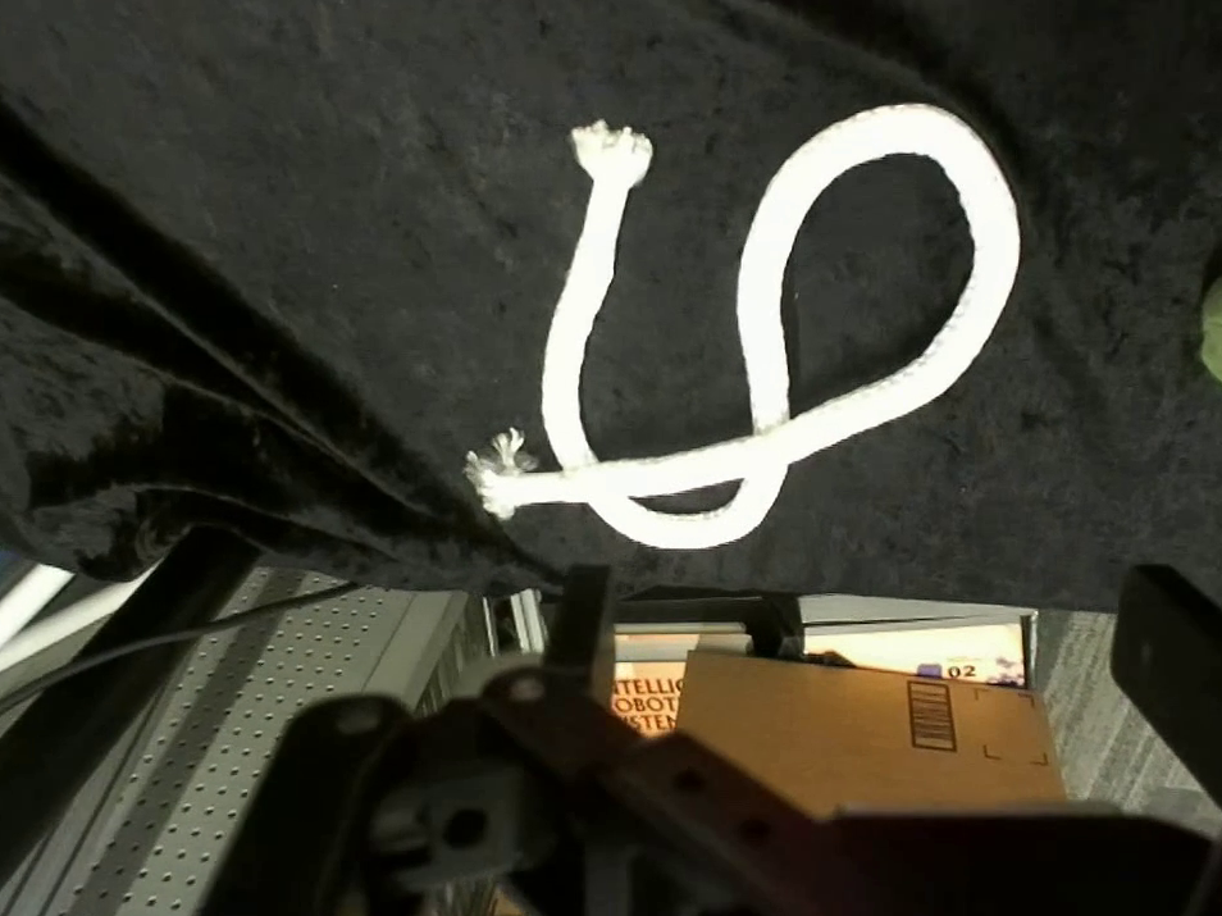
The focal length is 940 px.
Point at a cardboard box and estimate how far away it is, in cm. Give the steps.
Location: (856, 738)
Endpoints: (677, 725), (1056, 765)
Size in pixels = √((1056 - 677)² + (765 - 725)²) = 381 px
Physical size ≈ 34.1 cm
Distance from the camera = focal length × physical size / size in pixels = 940 × 34.1 / 381 = 84.1 cm
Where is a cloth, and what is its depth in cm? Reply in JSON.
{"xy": [325, 136], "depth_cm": 32.1}
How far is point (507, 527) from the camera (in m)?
0.404
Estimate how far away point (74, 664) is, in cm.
30.5
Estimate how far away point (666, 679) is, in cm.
94.2
